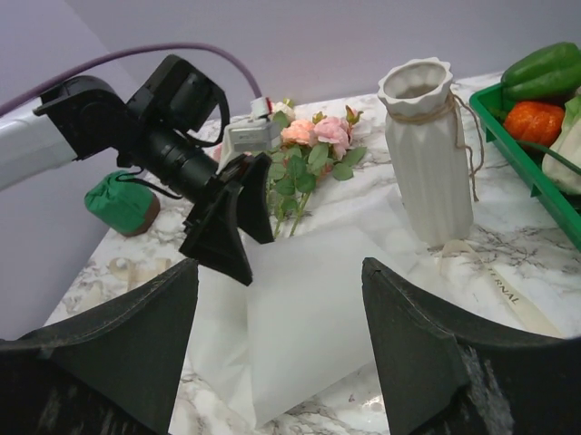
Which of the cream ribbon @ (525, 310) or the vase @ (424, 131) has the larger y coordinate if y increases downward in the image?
The cream ribbon.

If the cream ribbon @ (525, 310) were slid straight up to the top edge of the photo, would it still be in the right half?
Yes.

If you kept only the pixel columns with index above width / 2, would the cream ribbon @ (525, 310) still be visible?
Yes.

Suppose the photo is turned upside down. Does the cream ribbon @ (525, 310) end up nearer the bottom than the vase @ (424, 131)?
No.

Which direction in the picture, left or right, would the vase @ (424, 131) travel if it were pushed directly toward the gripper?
Left.

